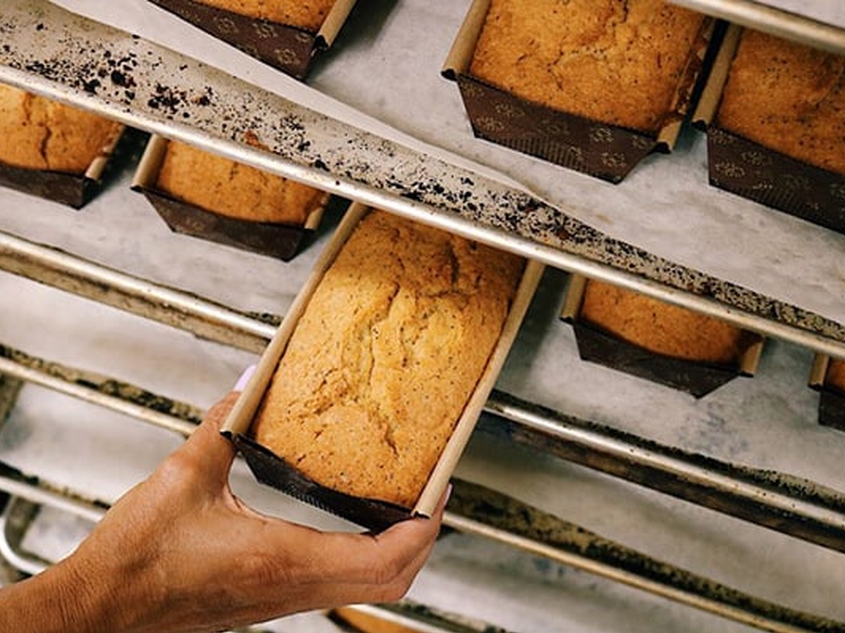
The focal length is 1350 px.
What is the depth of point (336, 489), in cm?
55.4
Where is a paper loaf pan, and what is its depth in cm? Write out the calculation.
Pixel: (327, 495)
Opposite edges: (257, 476), (542, 267)
Apparent size = sqrt((542 - 257)^2 + (476 - 267)^2) = 353 px
Actual size ≈ 14.8 cm
Depth = focal length * actual size / apparent size = 1350 * 14.8 / 353 = 56.6 cm
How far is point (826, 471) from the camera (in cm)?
59.8
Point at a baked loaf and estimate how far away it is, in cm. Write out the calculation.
Pixel: (386, 357)
Opposite edges: (316, 481), (455, 237)
Apparent size = sqrt((455 - 316)^2 + (481 - 237)^2) = 281 px
Actual size ≈ 11.8 cm
Depth = focal length * actual size / apparent size = 1350 * 11.8 / 281 = 56.7 cm
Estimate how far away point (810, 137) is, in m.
0.501
